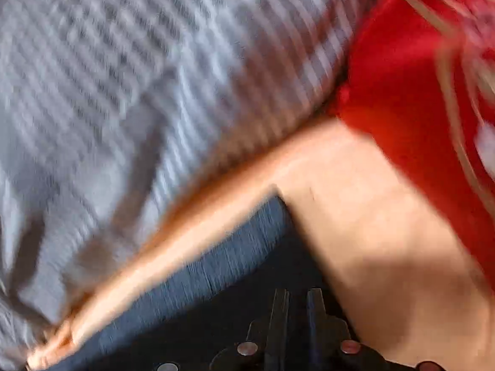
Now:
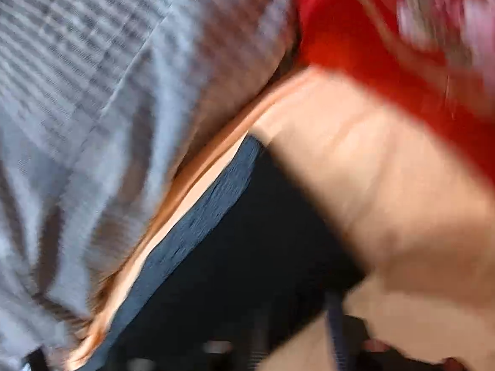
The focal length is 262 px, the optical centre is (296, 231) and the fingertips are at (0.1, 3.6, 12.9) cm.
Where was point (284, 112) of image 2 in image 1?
[305, 171]
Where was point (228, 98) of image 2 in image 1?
[250, 141]
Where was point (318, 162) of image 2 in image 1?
[337, 241]
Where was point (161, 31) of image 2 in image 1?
[194, 48]
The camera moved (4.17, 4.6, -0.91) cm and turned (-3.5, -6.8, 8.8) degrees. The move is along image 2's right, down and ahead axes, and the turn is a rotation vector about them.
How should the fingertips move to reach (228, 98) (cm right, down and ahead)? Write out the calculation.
Match in image 1: (250, 141)
Lens distortion: too large to triangulate
Depth ≈ 24.3 cm
Right of the camera ≈ -7.1 cm
Down from the camera ≈ -13.9 cm
Offset = (right, down, depth) - fingertips = (-7.1, -13.9, 24.3) - (0.1, 3.6, 12.9) = (-7.2, -17.5, 11.4) cm
Between the fingers? no
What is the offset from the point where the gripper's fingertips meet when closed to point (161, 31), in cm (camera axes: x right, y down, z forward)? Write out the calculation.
Match in image 1: (194, 48)
Lens distortion: too large to triangulate
Depth ≈ 16.1 cm
Right of the camera ≈ -12.3 cm
Down from the camera ≈ -18.1 cm
Offset = (right, down, depth) - fingertips = (-12.3, -18.1, 16.1) - (0.1, 3.6, 12.9) = (-12.4, -21.7, 3.2) cm
Between the fingers? no
